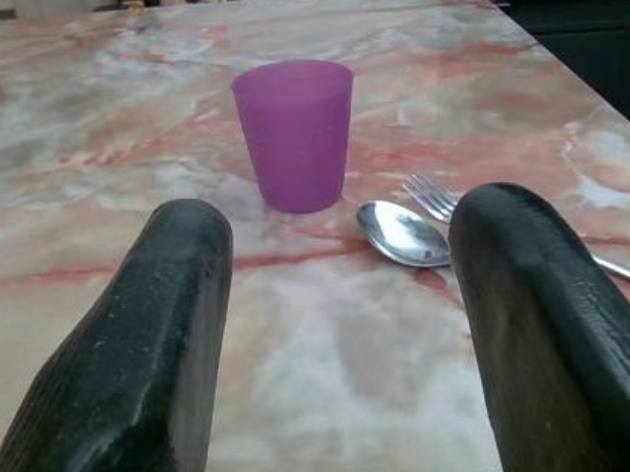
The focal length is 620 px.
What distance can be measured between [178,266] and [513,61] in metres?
0.620

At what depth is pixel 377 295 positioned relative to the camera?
1.063 feet

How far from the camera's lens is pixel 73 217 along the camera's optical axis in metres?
0.412

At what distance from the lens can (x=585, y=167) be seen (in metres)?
0.424

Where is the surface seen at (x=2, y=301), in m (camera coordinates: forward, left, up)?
(0.340, 0.175, -0.036)

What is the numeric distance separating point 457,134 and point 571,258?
0.420 meters

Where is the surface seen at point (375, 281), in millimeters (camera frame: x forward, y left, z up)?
(334, -32, -24)

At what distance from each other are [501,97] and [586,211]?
0.656ft

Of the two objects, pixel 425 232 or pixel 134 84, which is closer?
pixel 425 232

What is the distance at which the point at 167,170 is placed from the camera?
1.517ft

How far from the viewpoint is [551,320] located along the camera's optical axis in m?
0.071

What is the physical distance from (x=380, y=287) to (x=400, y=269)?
0.74 inches

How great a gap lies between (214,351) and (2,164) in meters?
0.472

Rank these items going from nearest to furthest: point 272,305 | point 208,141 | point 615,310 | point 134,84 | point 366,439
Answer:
point 615,310, point 366,439, point 272,305, point 208,141, point 134,84

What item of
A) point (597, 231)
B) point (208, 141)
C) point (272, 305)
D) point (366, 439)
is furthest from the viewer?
point (208, 141)

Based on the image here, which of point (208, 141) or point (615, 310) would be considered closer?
point (615, 310)

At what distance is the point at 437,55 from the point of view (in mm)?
659

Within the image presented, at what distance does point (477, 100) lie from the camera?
54.1cm

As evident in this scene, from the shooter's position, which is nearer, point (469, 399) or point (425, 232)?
point (469, 399)

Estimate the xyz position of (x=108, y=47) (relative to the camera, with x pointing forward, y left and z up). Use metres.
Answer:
(0.781, 0.271, 0.247)

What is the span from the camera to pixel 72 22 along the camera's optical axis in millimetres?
919

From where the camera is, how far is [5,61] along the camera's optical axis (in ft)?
2.529

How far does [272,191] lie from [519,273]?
12.45 inches
